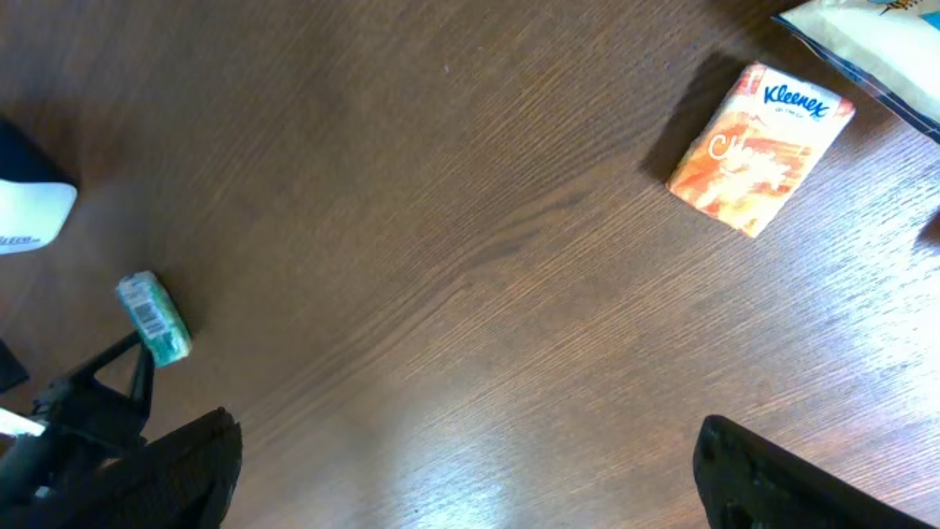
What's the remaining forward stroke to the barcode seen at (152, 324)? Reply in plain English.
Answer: About 0.266 m.
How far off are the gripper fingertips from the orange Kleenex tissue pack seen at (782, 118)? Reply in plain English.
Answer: Roughly 0.233 m.
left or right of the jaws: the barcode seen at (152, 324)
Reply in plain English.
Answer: The barcode seen at (152, 324)? left.
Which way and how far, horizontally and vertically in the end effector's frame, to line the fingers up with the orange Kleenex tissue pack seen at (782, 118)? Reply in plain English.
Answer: Move 0.154 m right and 0.040 m up.
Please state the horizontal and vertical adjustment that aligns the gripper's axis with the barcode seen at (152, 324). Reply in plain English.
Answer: It's 0.265 m left and 0.140 m down.
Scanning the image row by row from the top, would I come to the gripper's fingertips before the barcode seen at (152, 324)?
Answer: No.
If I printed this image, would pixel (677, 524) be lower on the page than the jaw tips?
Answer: Yes.
